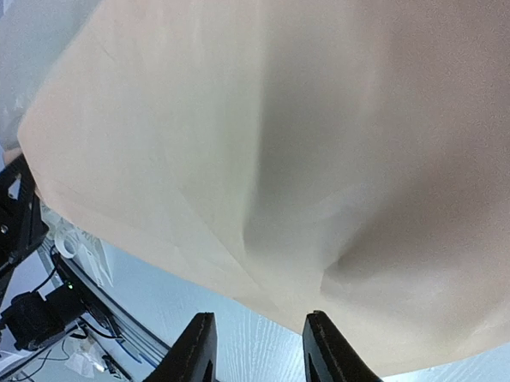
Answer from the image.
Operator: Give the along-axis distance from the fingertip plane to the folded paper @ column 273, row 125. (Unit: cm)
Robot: 6.0 centimetres more.
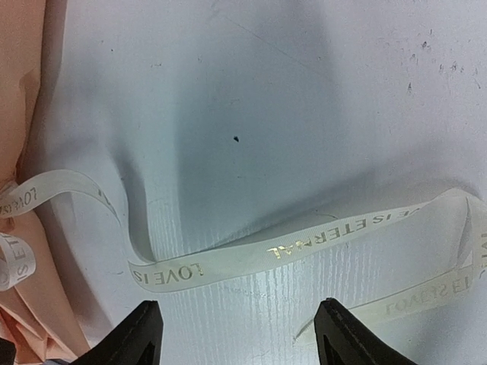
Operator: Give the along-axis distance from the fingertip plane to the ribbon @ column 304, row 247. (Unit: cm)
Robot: 5.9 centimetres more.
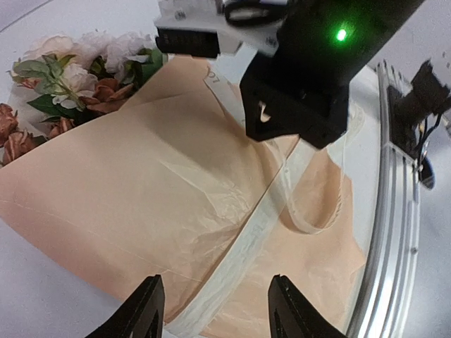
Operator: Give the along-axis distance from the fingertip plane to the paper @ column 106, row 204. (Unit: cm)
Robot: 8.4 centimetres more.
